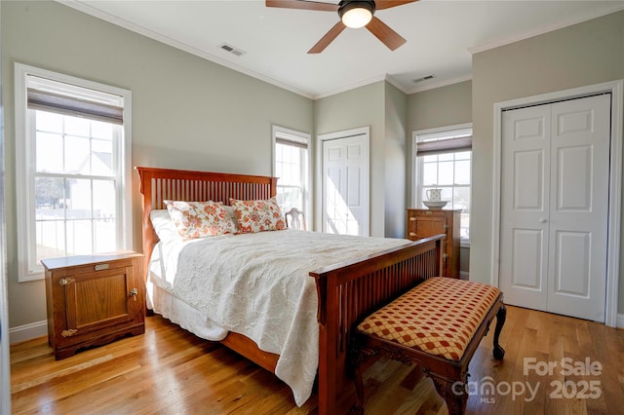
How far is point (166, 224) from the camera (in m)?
2.84
